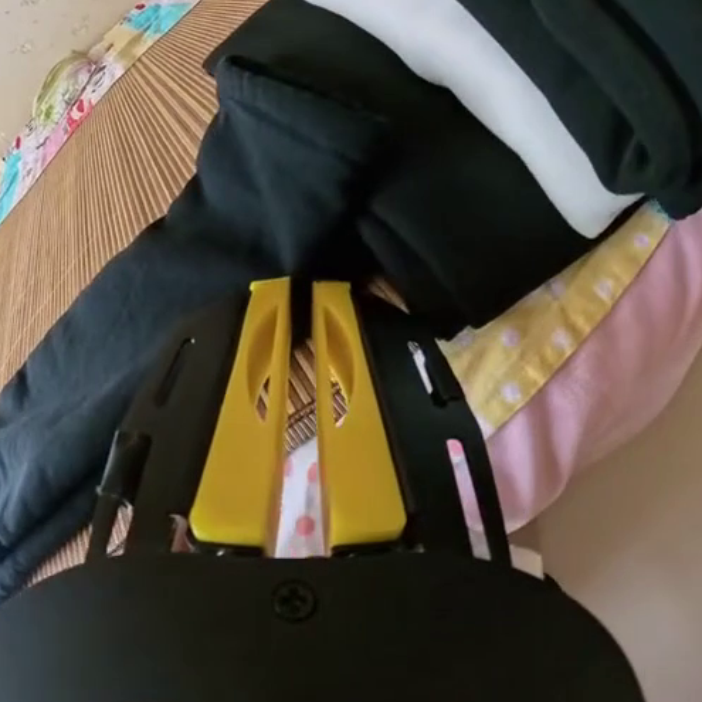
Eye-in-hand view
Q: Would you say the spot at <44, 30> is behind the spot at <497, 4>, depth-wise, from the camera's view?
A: Yes
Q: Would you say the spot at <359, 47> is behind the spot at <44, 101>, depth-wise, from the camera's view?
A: No
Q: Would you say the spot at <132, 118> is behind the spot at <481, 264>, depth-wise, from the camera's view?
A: Yes
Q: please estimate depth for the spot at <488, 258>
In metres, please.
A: 0.142
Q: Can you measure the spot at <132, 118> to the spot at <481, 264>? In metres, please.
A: 0.576
